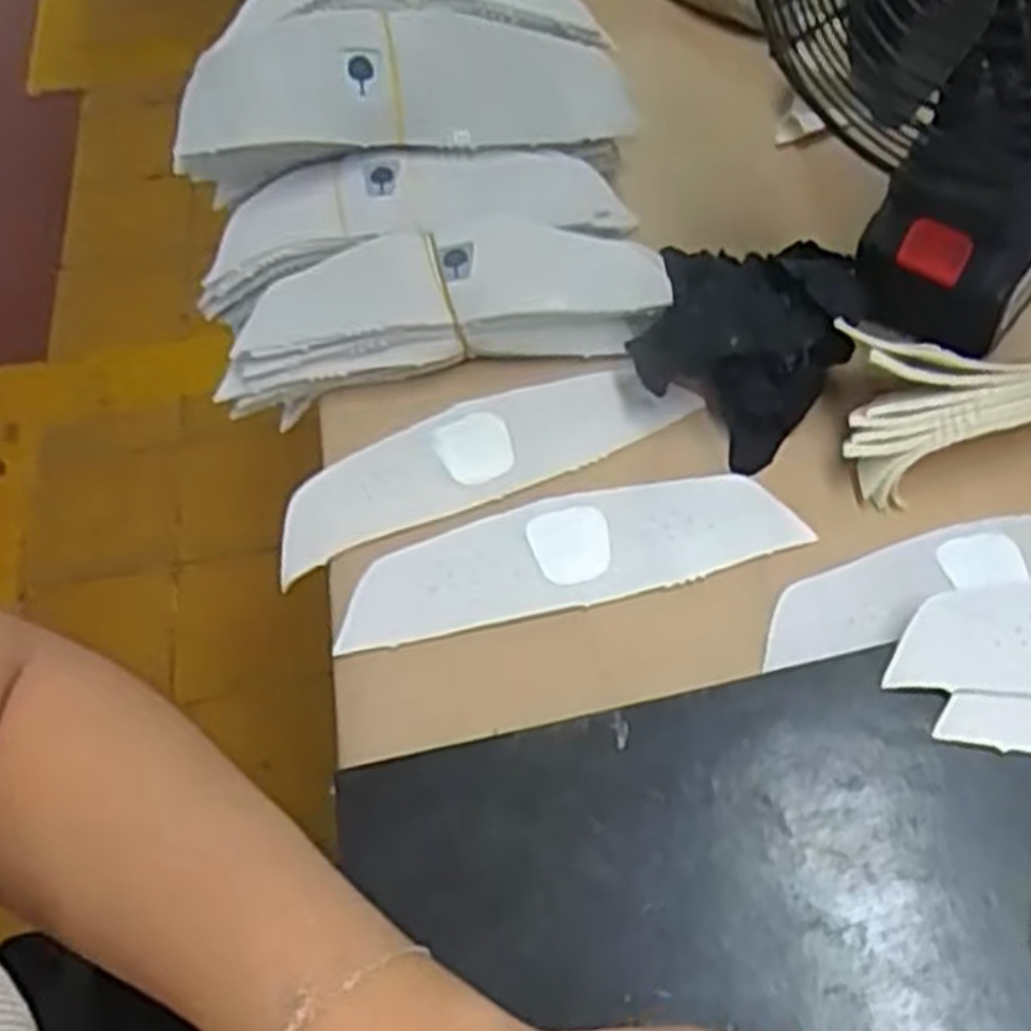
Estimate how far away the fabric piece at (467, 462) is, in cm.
48.1
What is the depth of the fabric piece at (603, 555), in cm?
44.9
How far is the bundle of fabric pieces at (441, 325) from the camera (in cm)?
49.8
